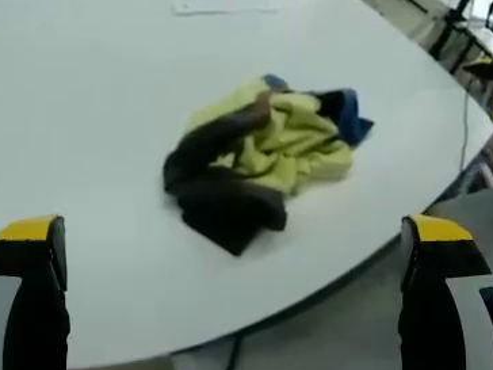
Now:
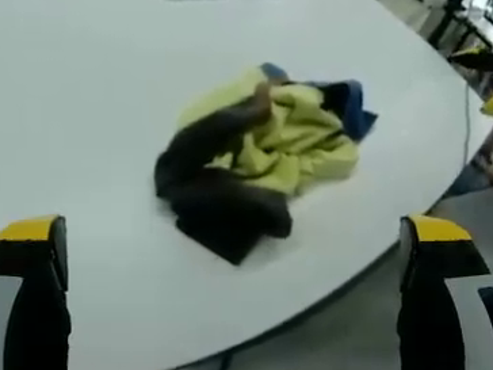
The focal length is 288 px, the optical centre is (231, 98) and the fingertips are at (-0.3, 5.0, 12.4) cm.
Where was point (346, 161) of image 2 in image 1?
[341, 164]
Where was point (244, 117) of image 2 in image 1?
[246, 122]
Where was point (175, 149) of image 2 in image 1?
[182, 150]
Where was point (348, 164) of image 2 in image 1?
[343, 167]
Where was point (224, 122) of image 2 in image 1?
[227, 126]
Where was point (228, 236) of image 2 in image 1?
[228, 229]
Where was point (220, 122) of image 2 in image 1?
[223, 126]
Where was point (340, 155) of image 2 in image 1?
[336, 158]
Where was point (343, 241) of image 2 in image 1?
[338, 237]
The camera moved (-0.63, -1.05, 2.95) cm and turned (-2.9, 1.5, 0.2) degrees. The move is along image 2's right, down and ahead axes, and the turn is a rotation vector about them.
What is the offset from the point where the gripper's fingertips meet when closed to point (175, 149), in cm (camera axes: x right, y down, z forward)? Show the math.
In image 1: (182, 150)
Lens distortion: small
With the camera's turn undone = (182, 150) rotated by (2.9, -1.5, -0.2) degrees = (175, 135)
Disparity in y = 135 - 149 = -14 px
Pixels from centre = 135 - 98 = 37 px
Depth = (focal length · move down - pixels from centre · move ahead) / disparity = (288 · (-1.05) - 37 · 2.95) / (-14) = (-302.4 - 109.15) / (-14) = -411.55 / (-14) = 29.4 cm
Right of the camera ≈ -5.8 cm
Down from the camera ≈ 5.4 cm
Offset = (right, down, depth) - fingertips = (-5.8, 5.4, 29.4) - (-0.3, 5.0, 12.4) = (-5.5, 0.4, 17.0) cm
Is that point where the fingertips would close? no
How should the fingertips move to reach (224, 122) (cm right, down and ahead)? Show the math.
In image 1: (227, 126)
Lens distortion: small
With the camera's turn undone = (227, 126) rotated by (2.9, -1.5, -0.2) degrees = (220, 111)
Disparity in y = 111 - 122 = -11 px
Pixels from centre = 111 - 98 = 13 px
Depth = (focal length · move down - pixels from centre · move ahead) / disparity = (288 · (-1.05) - 13 · 2.95) / (-11) = (-302.4 - 38.35) / (-11) = -340.75 / (-11) = 31.0 cm
Right of the camera = (x - centre x) · depth / focal length = (224 - 231) · 31.0 / 288 = -0.8 cm
Down from the camera = (y - centre y) · depth / focal length = (122 - 98) · 31.0 / 288 = 2.6 cm
Offset = (right, down, depth) - fingertips = (-0.8, 2.6, 31.0) - (-0.3, 5.0, 12.4) = (-0.5, -2.4, 18.6) cm
Is that point where the fingertips would close? no
